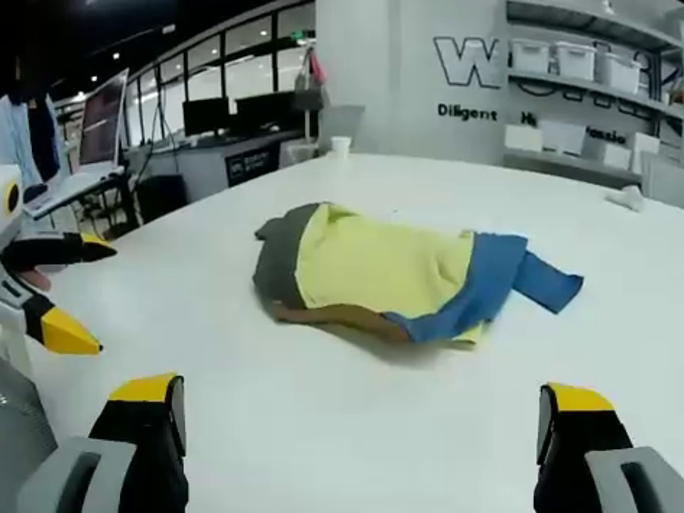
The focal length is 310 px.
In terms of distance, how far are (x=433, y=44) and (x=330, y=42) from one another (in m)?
0.93

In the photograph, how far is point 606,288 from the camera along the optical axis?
28.5cm

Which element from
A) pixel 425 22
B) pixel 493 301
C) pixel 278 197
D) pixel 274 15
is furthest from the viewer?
pixel 274 15

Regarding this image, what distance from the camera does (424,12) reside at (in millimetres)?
2001

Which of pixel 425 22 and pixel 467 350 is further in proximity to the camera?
pixel 425 22

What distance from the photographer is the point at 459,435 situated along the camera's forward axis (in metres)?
0.17

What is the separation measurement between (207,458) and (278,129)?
2.81 meters

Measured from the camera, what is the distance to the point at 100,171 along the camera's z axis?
541 millimetres

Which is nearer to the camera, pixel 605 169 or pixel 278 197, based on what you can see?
pixel 278 197

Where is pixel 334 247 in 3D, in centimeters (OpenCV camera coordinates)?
(-1.0, -1.2, 41.5)

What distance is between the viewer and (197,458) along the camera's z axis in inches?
6.22

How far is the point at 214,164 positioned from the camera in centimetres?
210.6

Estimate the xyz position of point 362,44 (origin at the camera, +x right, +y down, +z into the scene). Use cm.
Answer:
(15.7, -185.9, 221.1)

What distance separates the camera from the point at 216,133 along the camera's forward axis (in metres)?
2.64

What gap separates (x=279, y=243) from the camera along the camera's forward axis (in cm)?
40.8

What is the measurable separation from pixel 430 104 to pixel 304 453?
2.78 m

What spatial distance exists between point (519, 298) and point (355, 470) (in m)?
0.25

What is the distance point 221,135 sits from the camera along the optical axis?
252.3cm

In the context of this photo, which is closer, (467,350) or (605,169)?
(467,350)

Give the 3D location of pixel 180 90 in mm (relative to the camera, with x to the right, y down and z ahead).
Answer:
(-2897, -2877, 4257)

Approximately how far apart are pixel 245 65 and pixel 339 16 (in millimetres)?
2025

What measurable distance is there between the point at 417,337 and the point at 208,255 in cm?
33.2

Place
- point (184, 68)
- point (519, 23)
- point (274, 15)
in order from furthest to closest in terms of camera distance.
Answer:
point (184, 68) → point (274, 15) → point (519, 23)
